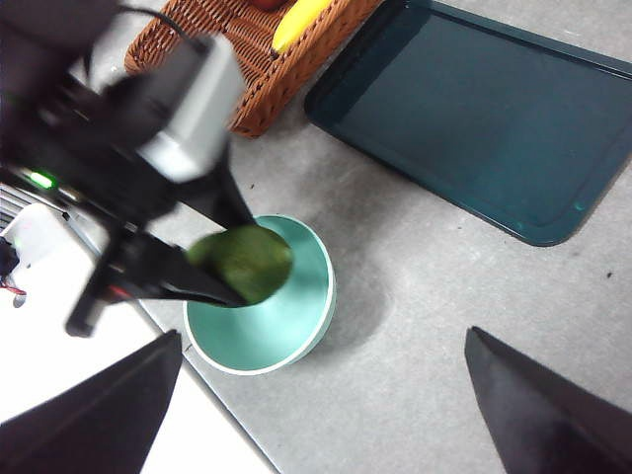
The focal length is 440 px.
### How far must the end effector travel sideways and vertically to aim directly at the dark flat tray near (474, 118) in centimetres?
12.6 centimetres right, 2.8 centimetres up

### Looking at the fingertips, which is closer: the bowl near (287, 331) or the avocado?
the avocado

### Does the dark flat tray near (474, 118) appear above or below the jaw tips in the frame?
above

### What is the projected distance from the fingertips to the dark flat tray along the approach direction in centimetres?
28.0 centimetres

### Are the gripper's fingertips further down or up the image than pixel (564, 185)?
down

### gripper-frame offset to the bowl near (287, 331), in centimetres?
2.9 centimetres left, 12.8 centimetres down, 20.0 centimetres forward

